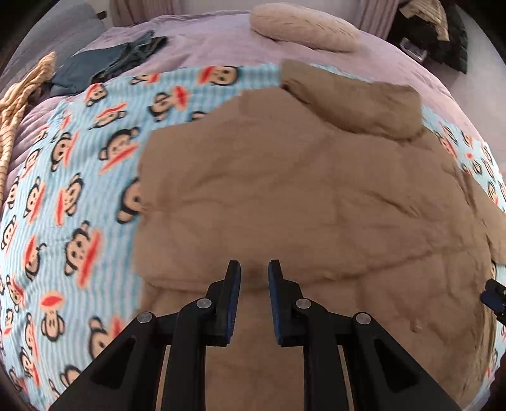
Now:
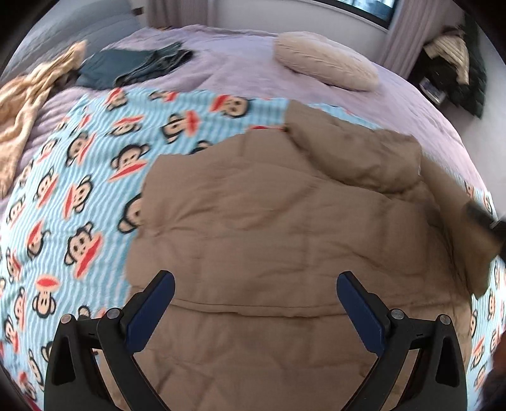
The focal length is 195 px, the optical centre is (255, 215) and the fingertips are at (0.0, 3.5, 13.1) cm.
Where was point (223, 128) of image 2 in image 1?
[216, 97]
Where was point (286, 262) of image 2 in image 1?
[320, 217]
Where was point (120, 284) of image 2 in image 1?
[130, 282]
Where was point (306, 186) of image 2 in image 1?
[321, 136]
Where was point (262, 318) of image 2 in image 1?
[307, 285]
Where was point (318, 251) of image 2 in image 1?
[350, 202]
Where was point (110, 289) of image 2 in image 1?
[119, 291]
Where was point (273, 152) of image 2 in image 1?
[279, 107]
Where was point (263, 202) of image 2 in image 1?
[281, 157]
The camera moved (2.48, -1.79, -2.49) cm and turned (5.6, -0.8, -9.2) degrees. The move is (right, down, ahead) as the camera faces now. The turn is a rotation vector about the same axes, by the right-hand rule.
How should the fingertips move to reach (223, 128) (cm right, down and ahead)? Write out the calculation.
In image 1: (216, 97)
Lens distortion: noticeable, but triangulation still works here
Without the rotation = (216, 97) rotated by (-5.6, 0.8, 9.2) degrees = (238, 118)
Disparity in x = 238 - 223 = 15 px
Pixels from centre = 238 - 255 = -17 px
Depth = (focal length * move right - pixels from centre * move ahead) / disparity = (195 * 2.48 - (-17) * (-2.49)) / 15 = (483.6 - 42.33) / 15 = 441.27 / 15 = 29.4 cm
Right of the camera: about -5.2 cm
Down from the camera: about -14.4 cm
Offset = (right, down, depth) - fingertips = (-5.2, -14.4, 29.4) - (0.0, 3.5, 13.1) = (-5.2, -17.9, 16.3) cm
Between the fingers? no
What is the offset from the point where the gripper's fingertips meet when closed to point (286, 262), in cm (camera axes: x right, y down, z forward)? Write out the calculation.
In image 1: (320, 217)
Lens distortion: small
Without the rotation = (320, 217) rotated by (-5.6, 0.8, 9.2) degrees = (321, 247)
Disparity in x = 321 - 286 = 35 px
Pixels from centre = 321 - 255 = 66 px
Depth = (focal length * move right - pixels from centre * move ahead) / disparity = (195 * 2.48 - 66 * (-2.49)) / 35 = (483.6 - (-164.34)) / 35 = 647.94 / 35 = 18.5 cm
Right of the camera = (x - centre x) * depth / focal length = (286 - 255) * 18.5 / 195 = 2.9 cm
Down from the camera = (y - centre y) * depth / focal length = (262 - 215) * 18.5 / 195 = 4.5 cm
Offset = (right, down, depth) - fingertips = (2.9, 4.5, 18.5) - (0.0, 3.5, 13.1) = (2.9, 1.0, 5.4) cm
Between the fingers? no
